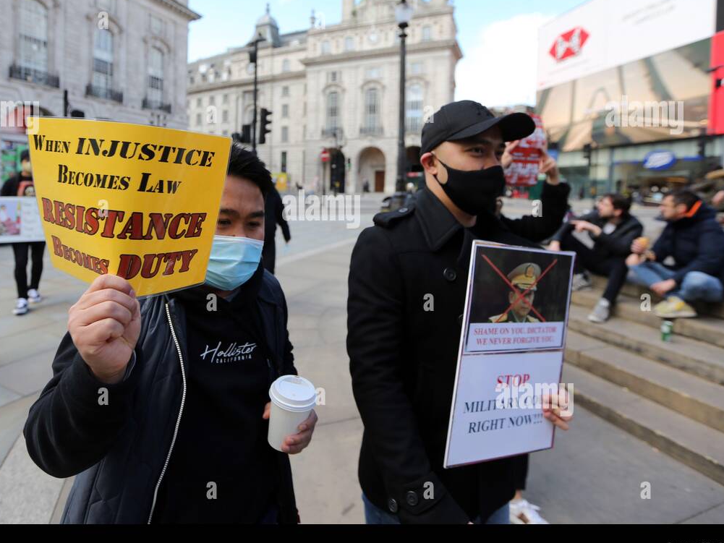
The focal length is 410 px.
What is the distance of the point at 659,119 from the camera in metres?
26.9

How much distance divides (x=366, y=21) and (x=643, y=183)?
118 feet

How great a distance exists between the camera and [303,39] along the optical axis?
194 ft

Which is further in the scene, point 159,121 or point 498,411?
point 159,121

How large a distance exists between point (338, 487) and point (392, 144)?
157 feet

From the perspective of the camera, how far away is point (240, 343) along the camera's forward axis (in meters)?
1.27

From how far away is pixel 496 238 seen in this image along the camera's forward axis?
158 cm

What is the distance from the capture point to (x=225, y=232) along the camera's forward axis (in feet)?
4.08

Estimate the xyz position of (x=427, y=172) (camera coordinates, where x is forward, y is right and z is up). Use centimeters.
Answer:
(154, 24, 37)

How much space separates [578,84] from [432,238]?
1409 inches

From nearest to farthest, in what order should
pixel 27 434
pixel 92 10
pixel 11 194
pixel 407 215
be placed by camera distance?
pixel 27 434 → pixel 407 215 → pixel 11 194 → pixel 92 10

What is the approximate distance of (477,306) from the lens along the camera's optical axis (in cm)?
135

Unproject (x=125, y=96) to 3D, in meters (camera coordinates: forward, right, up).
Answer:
(28.52, -17.85, 13.25)

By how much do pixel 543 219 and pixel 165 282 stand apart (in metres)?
2.27

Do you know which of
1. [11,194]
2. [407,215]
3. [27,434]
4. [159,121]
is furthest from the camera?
[159,121]

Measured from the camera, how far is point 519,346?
148cm

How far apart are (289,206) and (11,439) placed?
21306 mm

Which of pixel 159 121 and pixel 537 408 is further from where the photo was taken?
pixel 159 121

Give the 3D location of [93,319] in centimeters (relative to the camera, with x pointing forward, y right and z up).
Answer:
(75, -52, -9)

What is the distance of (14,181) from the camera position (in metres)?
5.44

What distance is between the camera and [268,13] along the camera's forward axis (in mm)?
57867

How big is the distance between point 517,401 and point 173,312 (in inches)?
46.3

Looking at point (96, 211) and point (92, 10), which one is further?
point (92, 10)
